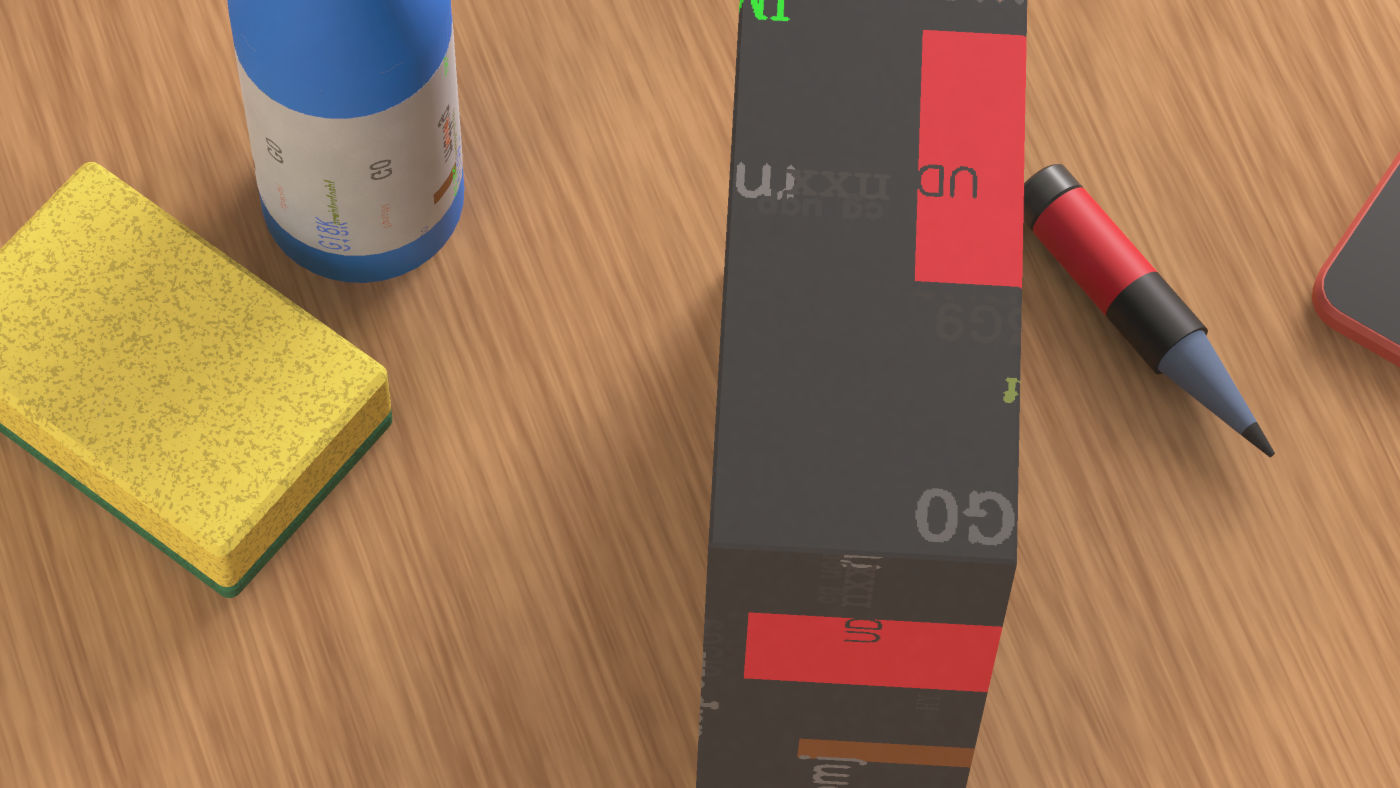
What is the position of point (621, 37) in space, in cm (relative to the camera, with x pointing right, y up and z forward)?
(-2.1, 9.6, 103.8)

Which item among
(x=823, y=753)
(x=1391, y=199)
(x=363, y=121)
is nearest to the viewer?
(x=823, y=753)

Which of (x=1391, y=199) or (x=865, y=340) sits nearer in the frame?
(x=865, y=340)

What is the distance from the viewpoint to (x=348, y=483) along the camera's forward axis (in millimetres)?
977

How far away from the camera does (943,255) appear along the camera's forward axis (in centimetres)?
79.0

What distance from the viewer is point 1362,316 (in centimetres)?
99.5

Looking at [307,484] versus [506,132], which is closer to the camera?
[307,484]

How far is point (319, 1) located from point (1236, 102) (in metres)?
0.267

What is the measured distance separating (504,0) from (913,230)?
27.7 centimetres

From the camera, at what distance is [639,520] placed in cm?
97.4

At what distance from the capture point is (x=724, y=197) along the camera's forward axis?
40.01 inches

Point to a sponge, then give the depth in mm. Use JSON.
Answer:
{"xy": [175, 380], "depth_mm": 958}

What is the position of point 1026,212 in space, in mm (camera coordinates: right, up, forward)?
(85, 47, 1003)

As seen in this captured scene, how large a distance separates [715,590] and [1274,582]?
23.7 centimetres

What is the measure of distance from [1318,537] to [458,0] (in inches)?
10.67

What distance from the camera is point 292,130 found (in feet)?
3.077

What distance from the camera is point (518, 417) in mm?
987

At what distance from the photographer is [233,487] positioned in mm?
945
